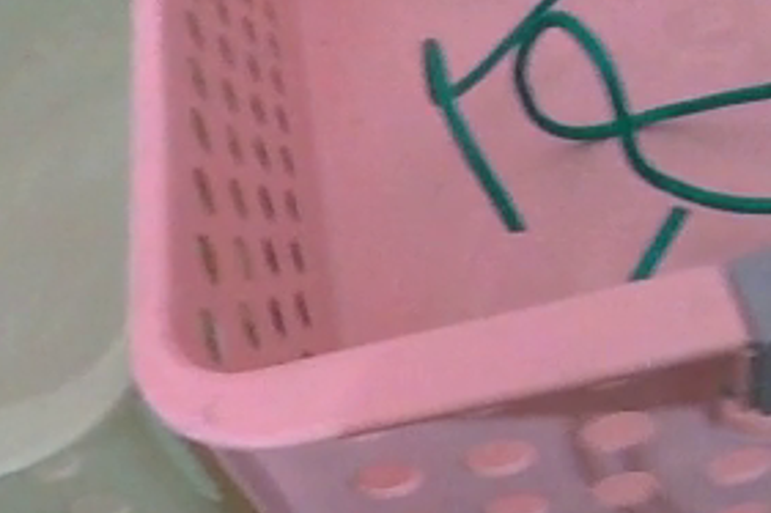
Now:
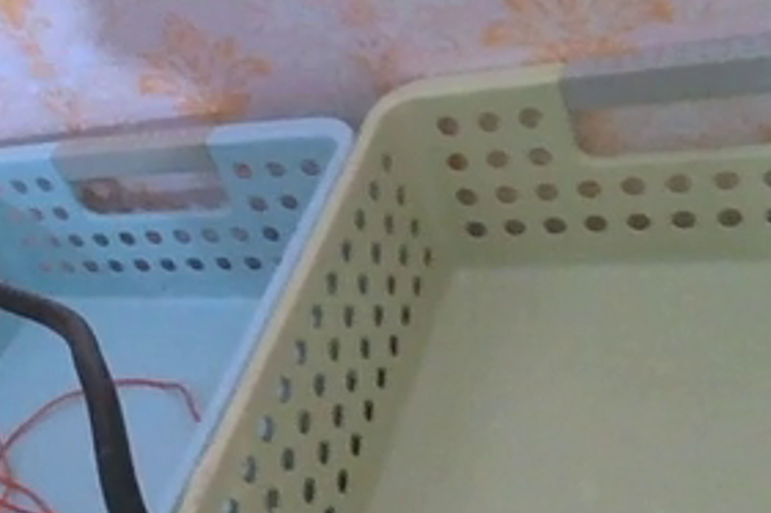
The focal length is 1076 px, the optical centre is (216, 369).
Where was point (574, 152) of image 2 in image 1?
out of view
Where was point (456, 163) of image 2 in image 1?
out of view
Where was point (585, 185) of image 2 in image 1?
out of view
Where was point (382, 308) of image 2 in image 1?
out of view
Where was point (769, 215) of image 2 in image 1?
out of view
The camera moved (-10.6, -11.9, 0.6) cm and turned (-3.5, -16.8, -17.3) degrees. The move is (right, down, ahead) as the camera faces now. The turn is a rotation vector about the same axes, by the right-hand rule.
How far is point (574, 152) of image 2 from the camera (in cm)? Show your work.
Match in image 1: out of view, so can't triangulate
Depth by eye ≈ 36.5 cm
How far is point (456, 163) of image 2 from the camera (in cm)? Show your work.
Match in image 1: out of view, so can't triangulate
Depth by eye ≈ 38.7 cm
